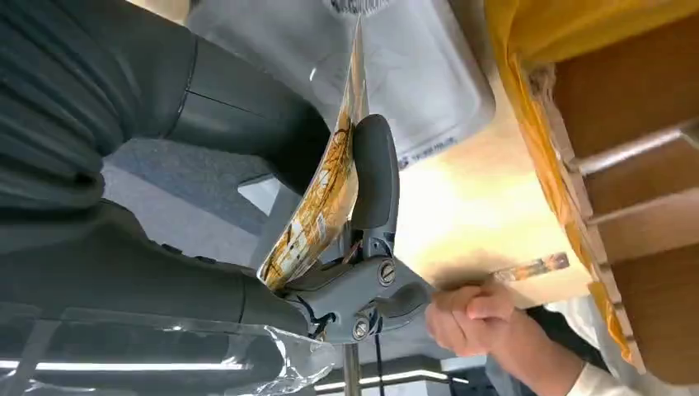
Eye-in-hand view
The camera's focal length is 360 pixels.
point (329, 85) camera distance: 161 millimeters.
viewer distance to point (558, 27): 108 millimeters.
point (555, 371) z-depth: 458 millimeters.
point (615, 187) observed depth: 129 millimeters.
depth at point (543, 38): 111 millimeters.
point (460, 309) depth (from camera): 406 millimeters.
estimated 3D distance, point (558, 27) to point (555, 371): 489 millimeters.
